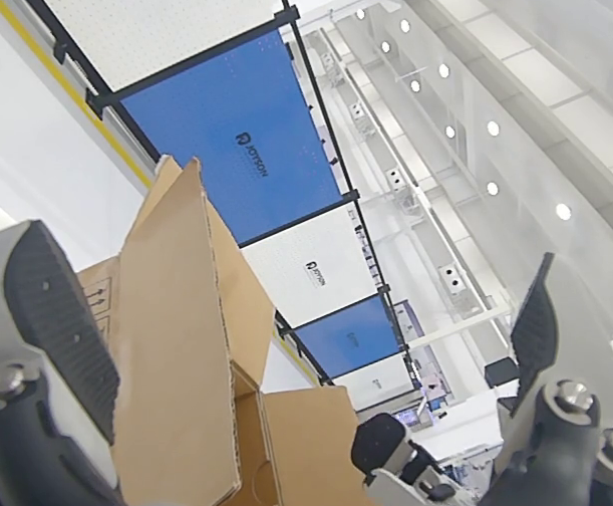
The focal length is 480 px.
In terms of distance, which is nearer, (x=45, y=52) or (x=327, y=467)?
(x=327, y=467)

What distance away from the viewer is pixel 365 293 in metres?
4.13

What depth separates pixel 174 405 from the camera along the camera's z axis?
245 mm

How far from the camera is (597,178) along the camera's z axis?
6.11 metres

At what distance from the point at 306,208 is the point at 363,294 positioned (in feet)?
3.83

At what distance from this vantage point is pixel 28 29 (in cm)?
202.4

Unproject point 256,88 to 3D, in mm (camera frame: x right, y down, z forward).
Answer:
(-271, -899, 2579)

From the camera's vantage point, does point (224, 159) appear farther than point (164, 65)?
Yes

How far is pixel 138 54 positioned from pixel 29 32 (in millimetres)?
484

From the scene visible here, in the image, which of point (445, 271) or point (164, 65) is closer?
point (164, 65)

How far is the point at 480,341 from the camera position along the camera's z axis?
24.261 feet

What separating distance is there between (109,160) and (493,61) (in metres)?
6.14

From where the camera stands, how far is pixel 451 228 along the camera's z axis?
807.0 centimetres

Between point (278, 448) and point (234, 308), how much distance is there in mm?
168

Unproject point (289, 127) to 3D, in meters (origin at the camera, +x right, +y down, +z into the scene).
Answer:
(-0.097, -0.745, 2.806)

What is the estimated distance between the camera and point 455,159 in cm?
835.9

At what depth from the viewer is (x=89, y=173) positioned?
216.4cm
